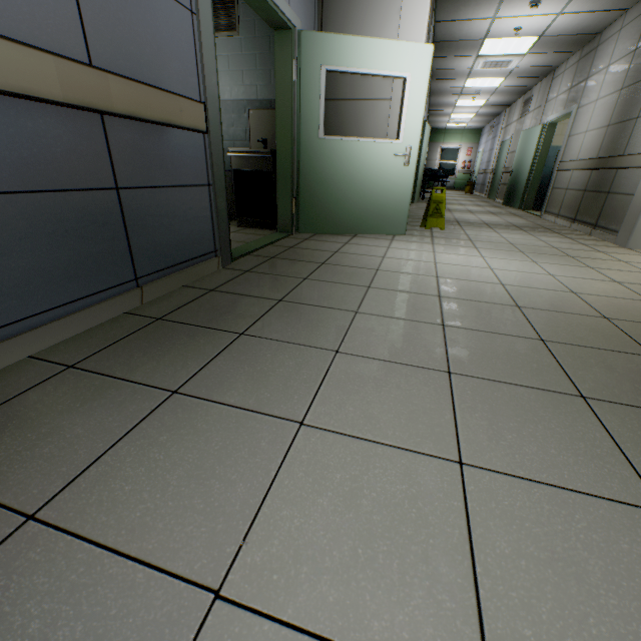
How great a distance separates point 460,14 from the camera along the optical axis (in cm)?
548

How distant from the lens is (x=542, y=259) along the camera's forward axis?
11.3ft

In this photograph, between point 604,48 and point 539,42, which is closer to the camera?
point 604,48

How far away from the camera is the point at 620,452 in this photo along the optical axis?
1014mm

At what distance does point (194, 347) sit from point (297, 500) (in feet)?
3.02

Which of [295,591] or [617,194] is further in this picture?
[617,194]

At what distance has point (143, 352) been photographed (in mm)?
1437

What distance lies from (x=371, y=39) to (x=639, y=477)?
4202 millimetres

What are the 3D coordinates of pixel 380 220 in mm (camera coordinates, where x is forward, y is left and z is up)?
(4180, -777, 1300)

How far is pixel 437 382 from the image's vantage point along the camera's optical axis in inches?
51.9

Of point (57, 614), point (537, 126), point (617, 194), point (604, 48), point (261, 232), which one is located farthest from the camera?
point (537, 126)

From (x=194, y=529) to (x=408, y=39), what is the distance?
4.89m

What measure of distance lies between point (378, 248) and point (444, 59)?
7.12 meters

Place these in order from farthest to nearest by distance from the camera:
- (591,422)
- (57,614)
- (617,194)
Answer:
1. (617,194)
2. (591,422)
3. (57,614)

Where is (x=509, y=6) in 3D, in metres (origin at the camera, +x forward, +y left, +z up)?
(5.16, -3.04, 5.06)

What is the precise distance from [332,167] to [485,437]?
3.57m

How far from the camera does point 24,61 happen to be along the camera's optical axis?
1.17 meters

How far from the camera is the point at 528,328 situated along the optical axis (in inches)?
72.4

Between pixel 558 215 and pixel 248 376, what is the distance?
7.65 meters

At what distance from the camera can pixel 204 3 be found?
2.03 metres

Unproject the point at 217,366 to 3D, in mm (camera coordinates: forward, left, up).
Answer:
(1359, 435, -193)

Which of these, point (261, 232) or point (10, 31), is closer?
point (10, 31)

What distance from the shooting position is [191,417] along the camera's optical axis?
1.08 metres
